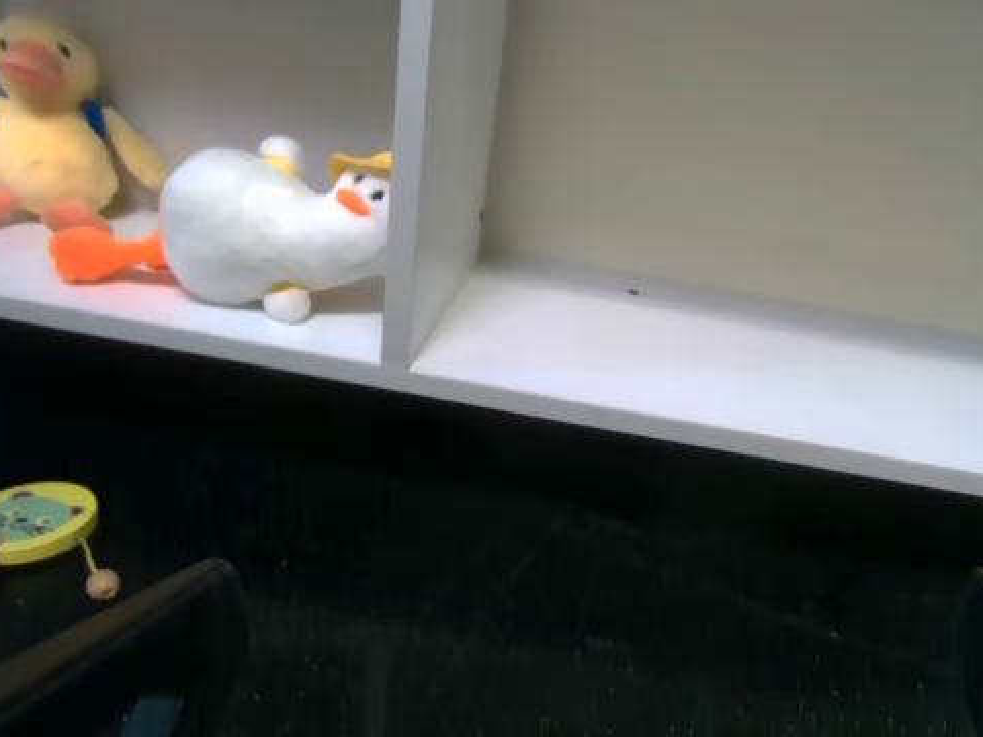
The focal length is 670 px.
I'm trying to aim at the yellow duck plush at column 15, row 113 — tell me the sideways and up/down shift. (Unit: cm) Approximately 31.3 cm to the left and 2.6 cm up.
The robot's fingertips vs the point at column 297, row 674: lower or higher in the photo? The robot's fingertips are higher in the photo.
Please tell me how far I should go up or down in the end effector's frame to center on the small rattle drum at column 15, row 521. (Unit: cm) The TCP, moving up or down in the gripper's frame to center on the small rattle drum at column 15, row 521, needs to go 12.1 cm down.
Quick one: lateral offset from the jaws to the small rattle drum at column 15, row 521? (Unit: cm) Something like 24.3 cm to the left.
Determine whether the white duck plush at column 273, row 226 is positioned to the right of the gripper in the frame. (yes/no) No
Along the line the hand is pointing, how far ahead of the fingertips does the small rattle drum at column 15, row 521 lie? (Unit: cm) 14.8 cm in the pointing direction.
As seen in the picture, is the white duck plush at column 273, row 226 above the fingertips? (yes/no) Yes.
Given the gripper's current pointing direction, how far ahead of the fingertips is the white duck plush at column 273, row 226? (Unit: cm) That'd be 23.2 cm.
